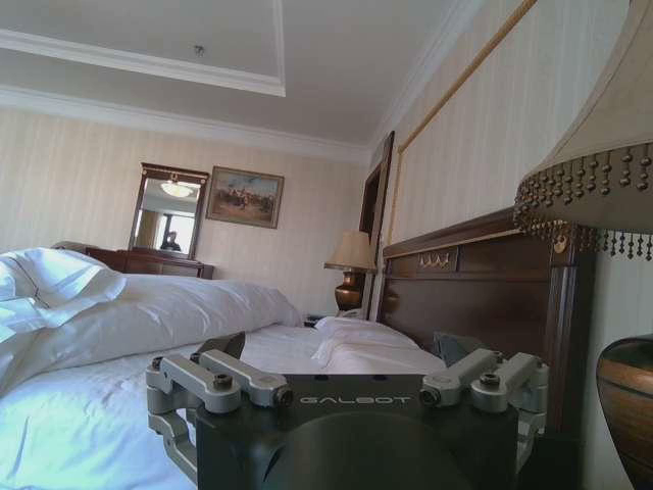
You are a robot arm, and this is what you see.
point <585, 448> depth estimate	0.83 m
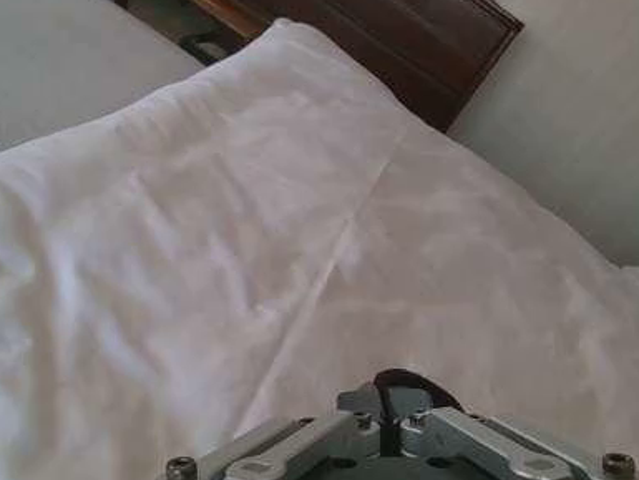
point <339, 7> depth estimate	2.79 m
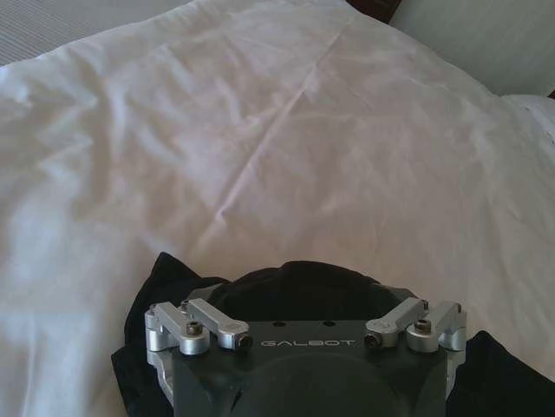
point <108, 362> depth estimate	0.20 m
